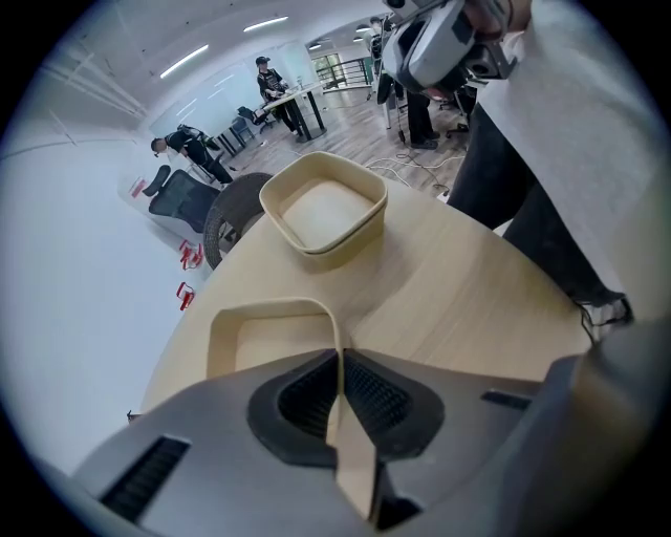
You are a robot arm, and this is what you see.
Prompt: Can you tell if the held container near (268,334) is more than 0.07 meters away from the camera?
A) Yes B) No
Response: A) Yes

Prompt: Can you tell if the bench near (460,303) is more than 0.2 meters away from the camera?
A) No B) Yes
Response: A) No

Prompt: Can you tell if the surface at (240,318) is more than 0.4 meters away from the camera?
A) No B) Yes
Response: A) No

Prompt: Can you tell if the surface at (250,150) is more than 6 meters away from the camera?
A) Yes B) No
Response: B) No

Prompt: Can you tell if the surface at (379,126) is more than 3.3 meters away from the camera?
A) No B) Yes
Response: A) No

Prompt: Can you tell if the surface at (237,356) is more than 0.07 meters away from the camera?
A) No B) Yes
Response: B) Yes

